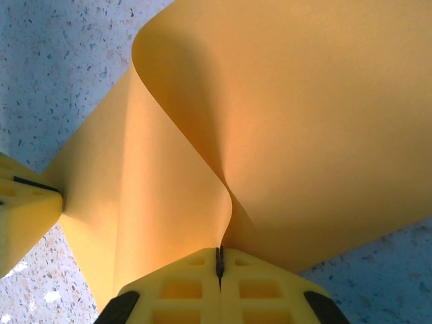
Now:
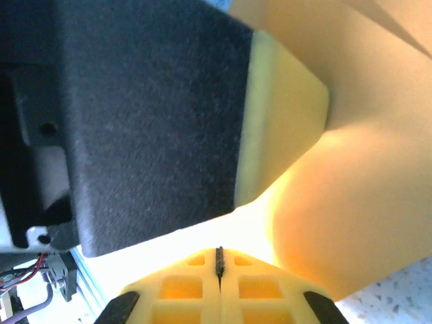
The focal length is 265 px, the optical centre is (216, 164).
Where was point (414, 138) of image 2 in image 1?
[213, 219]
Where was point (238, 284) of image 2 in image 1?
moved
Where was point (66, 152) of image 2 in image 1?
out of view
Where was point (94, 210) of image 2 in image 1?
out of view
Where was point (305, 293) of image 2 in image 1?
on the gripper
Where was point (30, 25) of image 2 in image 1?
out of view
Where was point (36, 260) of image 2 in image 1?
out of view
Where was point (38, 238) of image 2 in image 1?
out of view
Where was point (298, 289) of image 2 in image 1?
on the gripper
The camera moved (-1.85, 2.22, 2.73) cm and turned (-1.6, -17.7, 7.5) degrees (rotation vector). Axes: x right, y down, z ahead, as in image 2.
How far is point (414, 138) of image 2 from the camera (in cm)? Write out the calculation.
In image 1: (213, 219)
Lens distortion: small
Corrected for the turn = (213, 219) rotated by (1.6, 17.7, -7.5) degrees = (304, 208)
Parallax in x = 304 - 414 = -110 px
Pixels from centre = 304 - 216 = 88 px
Depth = (focal length * move right - pixels from centre * move ahead) / parallax = (265 * (-1.85) - 88 * 2.73) / (-110) = (-490.25 - 240.24) / (-110) = -730.49 / (-110) = 6.6 cm
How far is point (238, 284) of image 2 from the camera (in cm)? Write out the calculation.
In image 1: it moved, so can't triangulate
Depth by eye: about 6.8 cm
